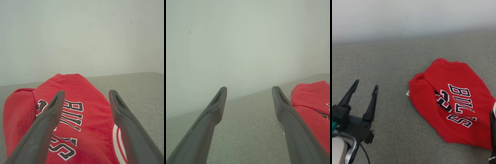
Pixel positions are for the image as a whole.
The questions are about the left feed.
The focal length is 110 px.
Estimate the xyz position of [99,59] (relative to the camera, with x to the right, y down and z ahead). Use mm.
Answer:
(93, -122, 593)

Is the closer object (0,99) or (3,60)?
(0,99)

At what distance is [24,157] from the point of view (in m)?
0.054

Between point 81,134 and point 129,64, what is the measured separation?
524mm

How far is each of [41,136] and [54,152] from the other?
142 mm

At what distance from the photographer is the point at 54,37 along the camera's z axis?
0.566 metres

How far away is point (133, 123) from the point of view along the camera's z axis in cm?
6.8

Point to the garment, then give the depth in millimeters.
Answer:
(20, 114), 226 millimeters

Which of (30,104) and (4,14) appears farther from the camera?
(4,14)

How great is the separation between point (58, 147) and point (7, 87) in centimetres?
39.6

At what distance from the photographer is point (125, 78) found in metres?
0.418

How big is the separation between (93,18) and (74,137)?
1.713ft

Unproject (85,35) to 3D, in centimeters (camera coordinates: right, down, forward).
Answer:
(1.9, -22.6, 55.3)

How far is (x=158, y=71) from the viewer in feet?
1.945

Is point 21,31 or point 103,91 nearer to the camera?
point 103,91

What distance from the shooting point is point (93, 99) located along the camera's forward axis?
0.253 metres

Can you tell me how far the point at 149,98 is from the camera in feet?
0.946
